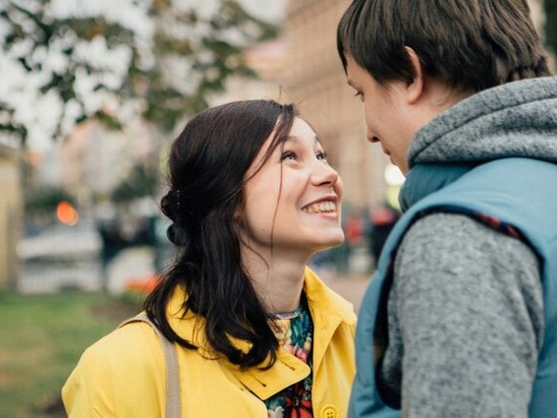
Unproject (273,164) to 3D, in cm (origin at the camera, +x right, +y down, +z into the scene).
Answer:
(-1, -12, 264)

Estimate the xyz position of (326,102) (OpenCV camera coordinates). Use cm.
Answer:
(355, -781, 6945)

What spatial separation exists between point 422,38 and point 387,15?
9 cm

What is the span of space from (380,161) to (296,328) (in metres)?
54.5

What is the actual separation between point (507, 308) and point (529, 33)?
0.61 meters

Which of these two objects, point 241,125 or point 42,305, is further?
point 42,305

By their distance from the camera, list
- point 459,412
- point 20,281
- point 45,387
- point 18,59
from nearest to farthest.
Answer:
1. point 459,412
2. point 18,59
3. point 45,387
4. point 20,281

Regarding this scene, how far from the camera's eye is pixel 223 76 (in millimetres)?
7935

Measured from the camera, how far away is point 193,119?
2782mm

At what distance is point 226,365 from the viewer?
2.44 m

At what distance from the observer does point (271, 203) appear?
2.61m

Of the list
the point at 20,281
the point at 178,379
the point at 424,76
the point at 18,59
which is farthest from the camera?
the point at 20,281

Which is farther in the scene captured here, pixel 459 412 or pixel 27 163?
pixel 27 163

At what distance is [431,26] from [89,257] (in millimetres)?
24045

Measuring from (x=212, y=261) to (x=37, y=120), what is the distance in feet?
15.0

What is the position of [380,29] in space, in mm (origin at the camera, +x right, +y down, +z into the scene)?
(184, -324, 1696)

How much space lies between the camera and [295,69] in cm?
7624

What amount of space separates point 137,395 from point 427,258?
114 centimetres

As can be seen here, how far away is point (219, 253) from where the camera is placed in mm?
2658

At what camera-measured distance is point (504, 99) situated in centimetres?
154

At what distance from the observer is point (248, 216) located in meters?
2.66

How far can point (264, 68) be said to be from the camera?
259ft
